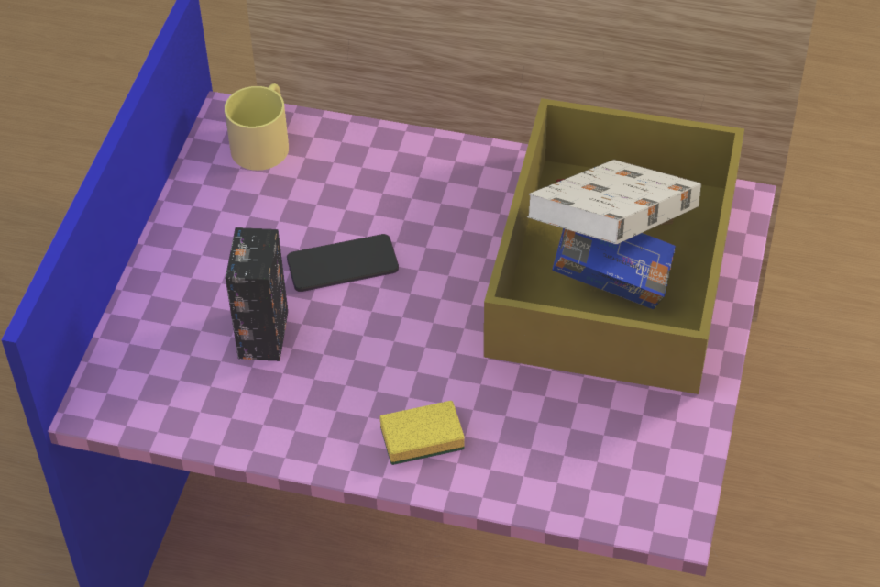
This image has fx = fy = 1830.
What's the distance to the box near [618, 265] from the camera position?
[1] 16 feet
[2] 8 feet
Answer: [2]
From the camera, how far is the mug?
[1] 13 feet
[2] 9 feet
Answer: [2]
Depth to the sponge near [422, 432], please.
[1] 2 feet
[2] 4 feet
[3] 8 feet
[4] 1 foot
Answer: [3]
